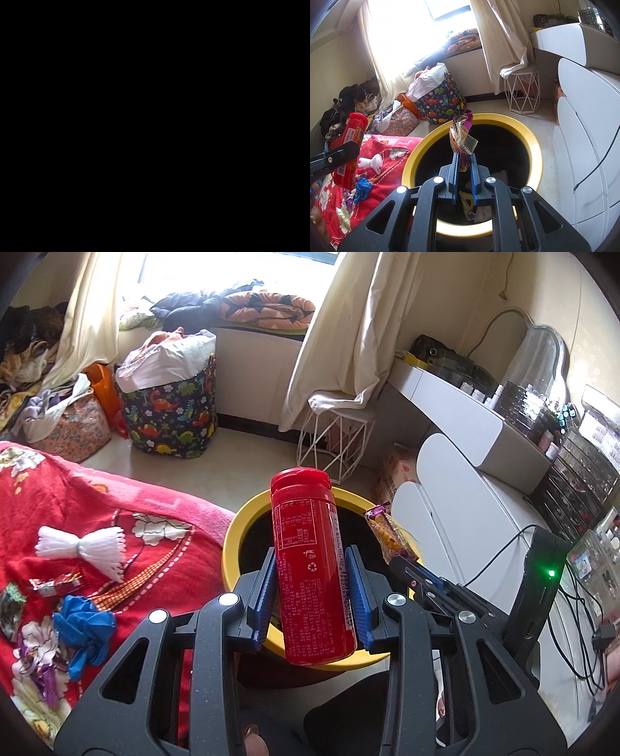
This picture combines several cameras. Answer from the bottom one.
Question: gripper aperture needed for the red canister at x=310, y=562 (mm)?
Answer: 30 millimetres

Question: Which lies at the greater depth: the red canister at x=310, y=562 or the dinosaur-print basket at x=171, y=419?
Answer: the dinosaur-print basket

